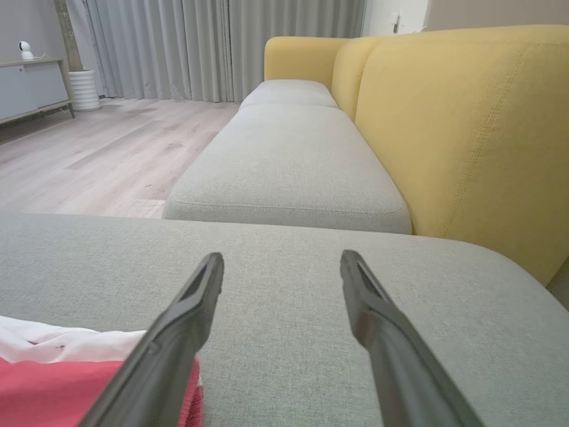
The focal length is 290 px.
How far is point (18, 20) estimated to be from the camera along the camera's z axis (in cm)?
241.7

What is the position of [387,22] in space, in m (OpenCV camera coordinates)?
(0.759, -1.402, 2.237)

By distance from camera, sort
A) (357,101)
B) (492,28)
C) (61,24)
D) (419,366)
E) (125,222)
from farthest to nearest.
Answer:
(61,24) > (357,101) > (492,28) > (125,222) > (419,366)

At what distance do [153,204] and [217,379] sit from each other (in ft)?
3.977

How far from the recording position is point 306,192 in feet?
2.107

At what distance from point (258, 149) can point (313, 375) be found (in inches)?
26.56

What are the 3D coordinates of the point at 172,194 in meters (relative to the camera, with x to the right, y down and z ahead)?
(-0.252, -0.043, 0.656)

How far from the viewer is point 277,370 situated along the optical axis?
246mm

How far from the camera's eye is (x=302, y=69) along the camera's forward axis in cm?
263.8

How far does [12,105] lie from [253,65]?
7.680 feet

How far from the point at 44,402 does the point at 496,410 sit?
13.95 inches

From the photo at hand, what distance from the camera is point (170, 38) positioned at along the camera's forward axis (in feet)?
11.141

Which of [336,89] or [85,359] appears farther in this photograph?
[336,89]

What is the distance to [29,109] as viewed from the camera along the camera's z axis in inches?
87.05

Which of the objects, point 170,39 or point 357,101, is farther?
point 170,39

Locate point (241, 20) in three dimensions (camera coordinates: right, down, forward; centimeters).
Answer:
(-46.8, -209.0, 328.6)

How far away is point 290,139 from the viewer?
36.95 inches

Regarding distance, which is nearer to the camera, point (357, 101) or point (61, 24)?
point (357, 101)

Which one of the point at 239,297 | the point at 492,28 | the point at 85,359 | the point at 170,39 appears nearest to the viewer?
the point at 85,359

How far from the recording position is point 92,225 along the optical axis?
0.459m

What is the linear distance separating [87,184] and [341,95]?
1.549 meters

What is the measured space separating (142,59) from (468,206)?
13.141ft

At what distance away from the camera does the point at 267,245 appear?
0.415 meters
